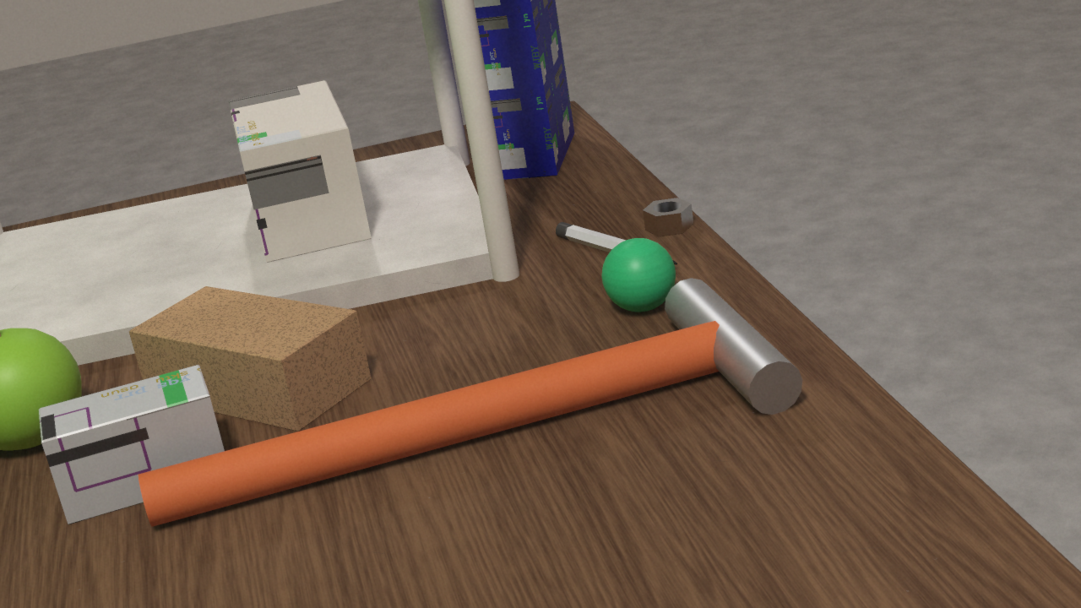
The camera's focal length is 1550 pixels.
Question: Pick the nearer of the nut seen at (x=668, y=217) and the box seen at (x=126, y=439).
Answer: box

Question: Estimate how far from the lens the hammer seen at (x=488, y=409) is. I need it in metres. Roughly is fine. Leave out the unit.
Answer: 0.72

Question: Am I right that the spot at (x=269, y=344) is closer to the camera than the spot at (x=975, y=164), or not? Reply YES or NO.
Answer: YES

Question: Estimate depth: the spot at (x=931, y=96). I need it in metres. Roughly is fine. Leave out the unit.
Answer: 3.59

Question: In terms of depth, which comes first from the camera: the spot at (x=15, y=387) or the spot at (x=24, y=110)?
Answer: spot at (x=15, y=387)

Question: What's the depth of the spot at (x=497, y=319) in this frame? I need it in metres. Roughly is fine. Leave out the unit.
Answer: 0.86

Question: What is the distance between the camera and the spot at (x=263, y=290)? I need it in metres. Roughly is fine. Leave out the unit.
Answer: 0.90

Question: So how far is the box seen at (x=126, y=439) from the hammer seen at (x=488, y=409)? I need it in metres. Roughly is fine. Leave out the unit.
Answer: 0.17

